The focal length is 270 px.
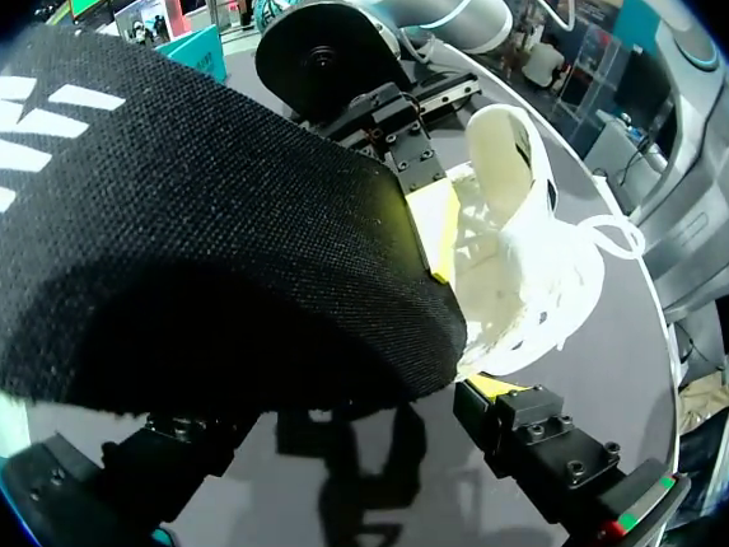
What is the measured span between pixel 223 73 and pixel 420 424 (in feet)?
2.21

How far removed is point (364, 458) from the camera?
15.0cm

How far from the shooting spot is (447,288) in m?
0.11

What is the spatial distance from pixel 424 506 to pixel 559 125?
8.230 feet

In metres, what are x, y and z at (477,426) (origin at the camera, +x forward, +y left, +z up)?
(0.075, -0.038, -0.052)

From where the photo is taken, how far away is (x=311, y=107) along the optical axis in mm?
133

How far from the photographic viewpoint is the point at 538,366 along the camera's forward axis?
0.589ft

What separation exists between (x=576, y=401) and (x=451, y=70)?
0.64m

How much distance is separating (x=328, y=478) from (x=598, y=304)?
11.91 inches

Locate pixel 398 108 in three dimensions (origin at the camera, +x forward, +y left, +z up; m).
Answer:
(0.118, -0.017, 0.084)

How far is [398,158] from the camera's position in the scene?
0.391 ft

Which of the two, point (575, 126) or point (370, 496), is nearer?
point (370, 496)

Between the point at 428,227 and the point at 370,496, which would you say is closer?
the point at 428,227

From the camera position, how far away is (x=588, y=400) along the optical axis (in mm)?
162

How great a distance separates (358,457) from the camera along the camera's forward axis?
150mm

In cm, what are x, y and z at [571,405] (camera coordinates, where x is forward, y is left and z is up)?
(16.2, -18.1, -11.4)

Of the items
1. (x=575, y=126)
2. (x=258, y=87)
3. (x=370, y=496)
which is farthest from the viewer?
(x=575, y=126)

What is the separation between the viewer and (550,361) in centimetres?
18.1

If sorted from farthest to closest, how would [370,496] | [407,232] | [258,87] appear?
[258,87] > [370,496] > [407,232]

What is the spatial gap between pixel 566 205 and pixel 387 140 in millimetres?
289

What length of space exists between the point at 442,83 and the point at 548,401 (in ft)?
0.52

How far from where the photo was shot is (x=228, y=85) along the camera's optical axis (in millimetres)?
392

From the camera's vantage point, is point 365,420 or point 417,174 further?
point 365,420
